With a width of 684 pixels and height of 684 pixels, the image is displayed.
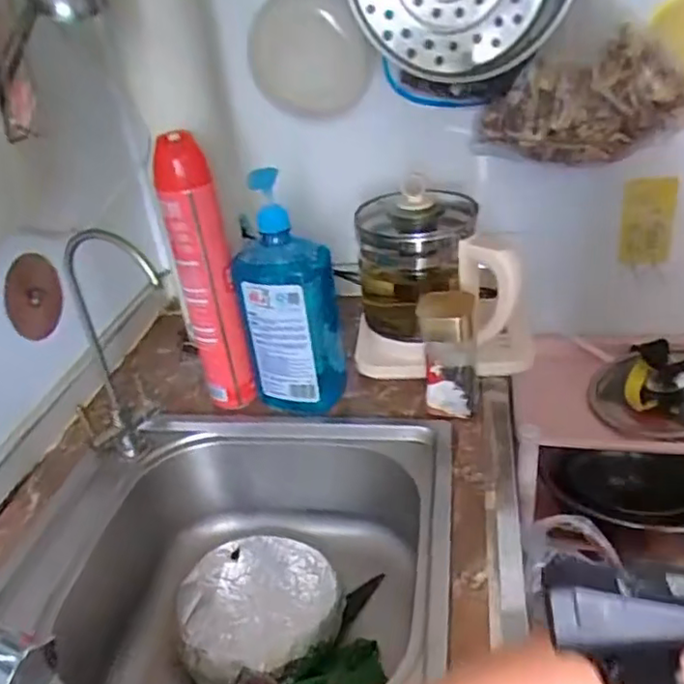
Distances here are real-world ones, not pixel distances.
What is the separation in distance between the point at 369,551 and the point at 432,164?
70.0 cm

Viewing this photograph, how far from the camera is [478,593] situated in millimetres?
544

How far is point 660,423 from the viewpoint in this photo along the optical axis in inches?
33.00

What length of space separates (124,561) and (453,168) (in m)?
0.840

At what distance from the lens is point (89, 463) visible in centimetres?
80.0

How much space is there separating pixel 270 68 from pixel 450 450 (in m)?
0.630

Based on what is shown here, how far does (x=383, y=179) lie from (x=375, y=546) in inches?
28.67

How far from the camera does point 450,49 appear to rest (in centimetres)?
77.9

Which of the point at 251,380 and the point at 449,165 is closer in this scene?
the point at 251,380

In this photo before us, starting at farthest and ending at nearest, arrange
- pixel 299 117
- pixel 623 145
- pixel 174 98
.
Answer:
pixel 299 117, pixel 174 98, pixel 623 145

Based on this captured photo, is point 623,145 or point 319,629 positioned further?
point 623,145

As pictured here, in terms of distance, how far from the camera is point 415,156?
114.2 centimetres

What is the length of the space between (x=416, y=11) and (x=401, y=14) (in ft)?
0.062

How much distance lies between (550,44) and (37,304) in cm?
66.9

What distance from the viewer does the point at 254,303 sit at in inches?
28.43

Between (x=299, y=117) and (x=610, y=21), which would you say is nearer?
(x=610, y=21)

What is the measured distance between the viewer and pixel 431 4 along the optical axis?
2.484 ft

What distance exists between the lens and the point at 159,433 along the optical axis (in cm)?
78.7

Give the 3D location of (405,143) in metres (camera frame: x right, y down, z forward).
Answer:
(0.110, -0.346, 1.110)

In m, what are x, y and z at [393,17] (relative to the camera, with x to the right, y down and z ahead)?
(0.062, -0.389, 0.763)

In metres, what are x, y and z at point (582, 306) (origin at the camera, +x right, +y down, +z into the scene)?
(0.387, -0.057, 1.027)

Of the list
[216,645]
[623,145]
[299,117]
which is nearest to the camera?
[216,645]
